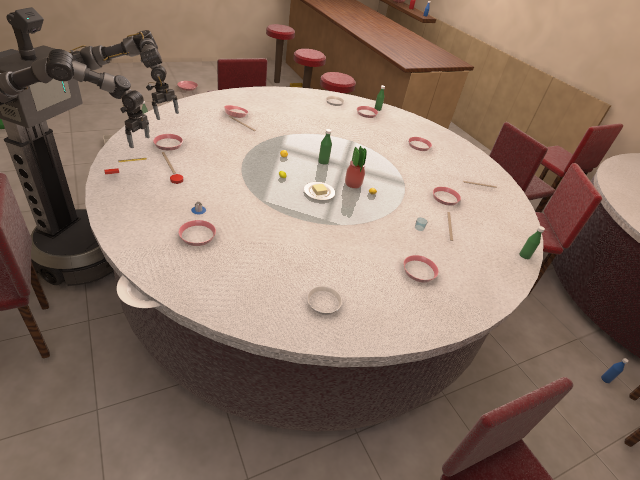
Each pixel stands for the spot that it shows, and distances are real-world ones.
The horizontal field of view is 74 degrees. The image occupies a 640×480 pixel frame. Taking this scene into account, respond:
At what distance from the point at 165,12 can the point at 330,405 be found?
5.378 metres

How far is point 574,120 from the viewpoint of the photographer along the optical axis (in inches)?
162.03

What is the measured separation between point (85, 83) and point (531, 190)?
4.879 metres

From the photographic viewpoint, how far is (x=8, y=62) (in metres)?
1.965

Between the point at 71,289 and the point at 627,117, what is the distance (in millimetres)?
4591

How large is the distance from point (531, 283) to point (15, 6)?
585.8cm

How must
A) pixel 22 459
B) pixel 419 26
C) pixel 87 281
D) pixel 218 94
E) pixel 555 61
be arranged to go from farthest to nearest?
pixel 419 26
pixel 555 61
pixel 218 94
pixel 87 281
pixel 22 459

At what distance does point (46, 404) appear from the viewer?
2154 millimetres

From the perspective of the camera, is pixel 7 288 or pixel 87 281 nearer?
pixel 7 288

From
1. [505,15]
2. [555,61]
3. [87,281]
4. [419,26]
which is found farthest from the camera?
[419,26]

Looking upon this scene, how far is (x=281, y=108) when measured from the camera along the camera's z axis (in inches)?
126.76

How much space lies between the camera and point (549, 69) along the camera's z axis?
427.8 cm

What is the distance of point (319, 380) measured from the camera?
1837 mm

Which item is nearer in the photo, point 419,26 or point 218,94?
point 218,94

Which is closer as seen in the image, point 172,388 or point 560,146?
point 172,388

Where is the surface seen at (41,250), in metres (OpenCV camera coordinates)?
(-1.687, 0.064, 2.586)

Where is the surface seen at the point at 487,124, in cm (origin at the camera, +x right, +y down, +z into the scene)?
(198.4, -136.8, 505.7)

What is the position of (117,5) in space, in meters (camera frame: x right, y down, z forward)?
(-2.432, -2.817, 5.128)

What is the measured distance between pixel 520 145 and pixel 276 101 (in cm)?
189.6

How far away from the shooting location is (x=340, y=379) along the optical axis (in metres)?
1.839

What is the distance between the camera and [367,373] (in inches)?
72.22

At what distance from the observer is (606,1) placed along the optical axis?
145.79 inches

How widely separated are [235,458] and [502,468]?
121.4 cm
